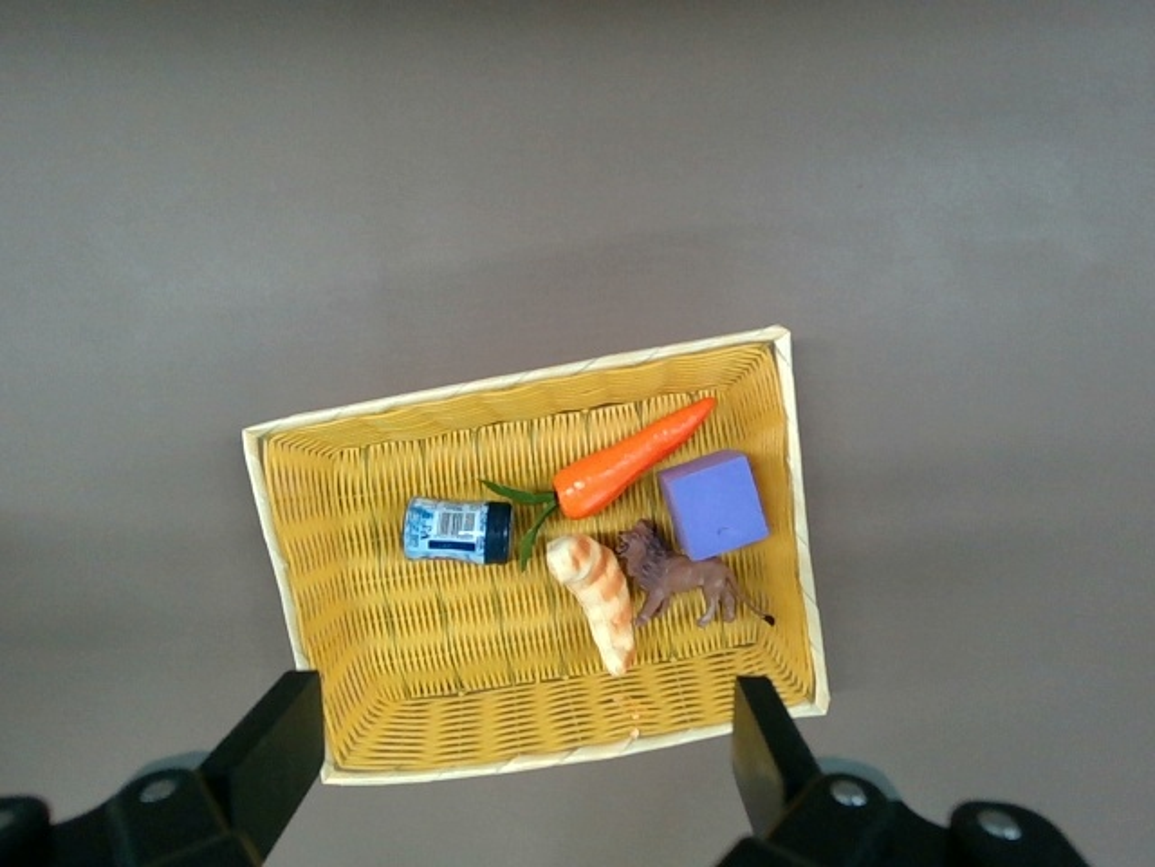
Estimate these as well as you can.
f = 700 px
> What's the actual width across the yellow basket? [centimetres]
approximately 38.1cm
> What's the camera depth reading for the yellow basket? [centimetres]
approximately 57.0cm
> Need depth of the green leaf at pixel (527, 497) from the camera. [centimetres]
approximately 53.7cm
